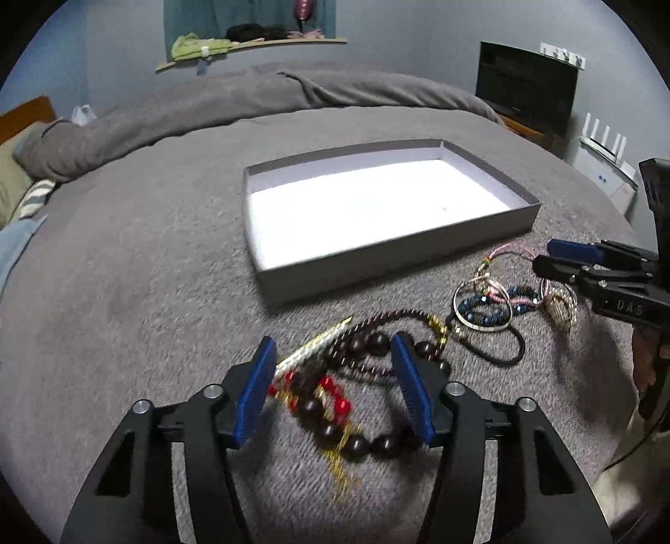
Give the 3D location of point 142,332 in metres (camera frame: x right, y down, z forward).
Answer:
(-0.152, 0.044, 0.159)

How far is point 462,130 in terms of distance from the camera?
0.509m

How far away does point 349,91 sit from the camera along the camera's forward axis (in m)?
0.612

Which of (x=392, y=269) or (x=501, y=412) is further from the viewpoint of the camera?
(x=392, y=269)

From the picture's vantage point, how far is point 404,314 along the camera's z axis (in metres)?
0.166

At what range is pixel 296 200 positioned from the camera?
0.272 metres

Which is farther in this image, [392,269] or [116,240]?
[116,240]

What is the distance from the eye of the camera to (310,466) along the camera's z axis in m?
0.101

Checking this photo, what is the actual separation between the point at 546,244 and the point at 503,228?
0.074m

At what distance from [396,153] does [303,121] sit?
316mm

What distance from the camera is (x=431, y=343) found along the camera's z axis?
5.57 inches

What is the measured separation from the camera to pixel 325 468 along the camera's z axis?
10.0 cm

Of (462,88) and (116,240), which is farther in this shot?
(462,88)

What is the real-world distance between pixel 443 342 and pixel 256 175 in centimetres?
26.4

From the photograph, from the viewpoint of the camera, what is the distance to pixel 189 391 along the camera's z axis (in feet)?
0.421

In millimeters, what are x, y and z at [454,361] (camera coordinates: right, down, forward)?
(72, 52, 139)

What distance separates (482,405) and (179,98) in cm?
96.3
